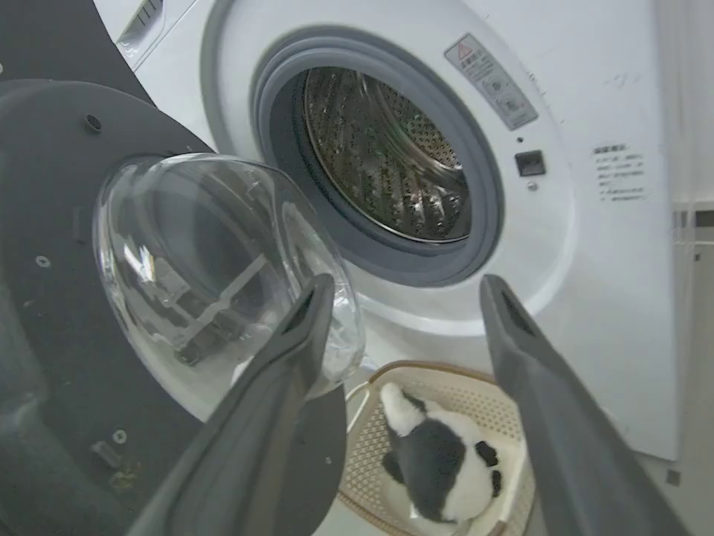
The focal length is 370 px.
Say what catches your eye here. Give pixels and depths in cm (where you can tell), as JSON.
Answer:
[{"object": "drum", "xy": [384, 149]}, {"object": "black-and-white plush toy", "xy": [436, 453], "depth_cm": 52.1}]

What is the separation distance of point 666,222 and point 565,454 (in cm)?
26.1

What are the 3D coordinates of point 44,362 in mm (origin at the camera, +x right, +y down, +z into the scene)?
(-159, 48, 197)

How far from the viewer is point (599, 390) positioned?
0.409 metres

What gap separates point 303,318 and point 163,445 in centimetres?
19.1

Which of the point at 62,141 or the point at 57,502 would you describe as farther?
the point at 62,141

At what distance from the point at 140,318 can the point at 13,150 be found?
0.130 m

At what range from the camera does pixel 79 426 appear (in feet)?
0.644

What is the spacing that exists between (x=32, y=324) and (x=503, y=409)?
56.7 cm

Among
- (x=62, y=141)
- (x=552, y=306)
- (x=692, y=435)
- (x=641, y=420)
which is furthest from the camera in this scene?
(x=692, y=435)

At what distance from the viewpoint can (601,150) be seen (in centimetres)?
22.8

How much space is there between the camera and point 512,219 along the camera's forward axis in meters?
0.338

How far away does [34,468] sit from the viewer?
176 millimetres

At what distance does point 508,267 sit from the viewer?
38.4 centimetres

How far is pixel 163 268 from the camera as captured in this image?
0.877 ft

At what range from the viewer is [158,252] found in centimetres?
26.9

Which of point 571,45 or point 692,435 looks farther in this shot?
point 692,435

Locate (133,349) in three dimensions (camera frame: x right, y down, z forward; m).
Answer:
(-0.140, 0.051, 0.243)
